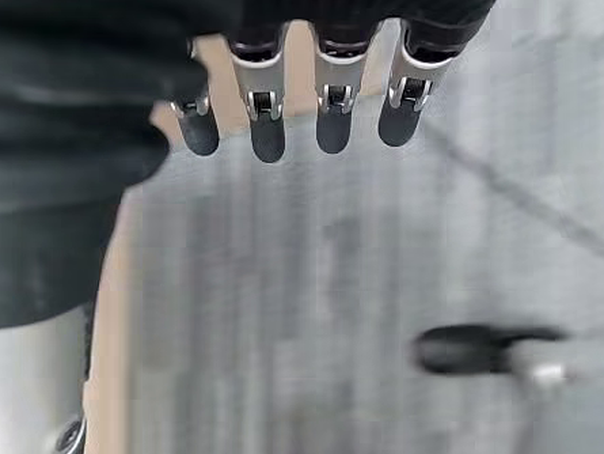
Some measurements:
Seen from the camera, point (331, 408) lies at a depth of 60.1 cm.
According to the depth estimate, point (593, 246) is 57.8 cm from the camera.
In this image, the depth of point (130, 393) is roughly 64.4 cm.
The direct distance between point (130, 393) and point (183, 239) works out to 25.9 cm.
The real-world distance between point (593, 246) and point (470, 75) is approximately 26.4 cm.
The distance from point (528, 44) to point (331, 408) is 54.5 cm.
